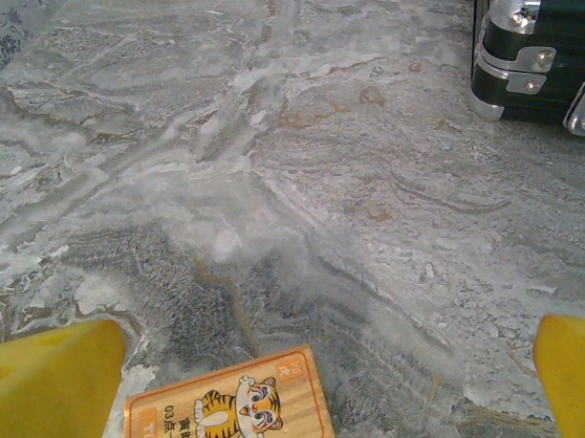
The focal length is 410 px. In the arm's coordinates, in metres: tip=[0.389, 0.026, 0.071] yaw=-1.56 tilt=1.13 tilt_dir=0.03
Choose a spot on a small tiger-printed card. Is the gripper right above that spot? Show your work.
Small tiger-printed card: at (268, 396)
Going straight down, the gripper lands at: (334, 396)
Gap right in the picture ≈ -0.019 m
Gap up in the picture ≈ -0.003 m
Picture right, in the arm's axes = (cos(yaw), sin(yaw)) = (cos(-1.56), sin(-1.56)) = (0.011, -1.000)
Picture up, in the arm's axes = (-sin(yaw), cos(yaw)) = (1.000, 0.011)
Move = gap right × picture right + gap up × picture up = -0.019 × (0.011, -1.000) + (-0.003) × (1.000, 0.011) = (-0.003, 0.019) m
Target = tip + move = (0.389, 0.026) + (-0.003, 0.019) = (0.386, 0.045) m
Distance to move = √((-0.003)² + 0.019²) = 0.019 m
Lined up (within 0.02 m)? 0.019 < 0.02, so yes
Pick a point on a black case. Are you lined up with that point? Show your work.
Black case: at (562, 34)
Going straight down, the gripper lands at: (334, 396)
Gap right in the picture ≈ 0.087 m
Gap up in the picture ≈ 0.105 m
Picture right, in the arm's axes = (cos(yaw), sin(yaw)) = (cos(-1.56), sin(-1.56)) = (0.011, -1.000)
Picture up, in the arm's axes = (-sin(yaw), cos(yaw)) = (1.000, 0.011)
Move = gap right × picture right + gap up × picture up = 0.087 × (0.011, -1.000) + 0.105 × (1.000, 0.011) = (0.106, -0.086) m
Target = tip + move = (0.389, 0.026) + (0.106, -0.086) = (0.495, -0.060) m
Distance to move = √(0.106² + (-0.086)²) = 0.136 m
Lined up (within 0.02 m)? 0.136 ≥ 0.02, so no
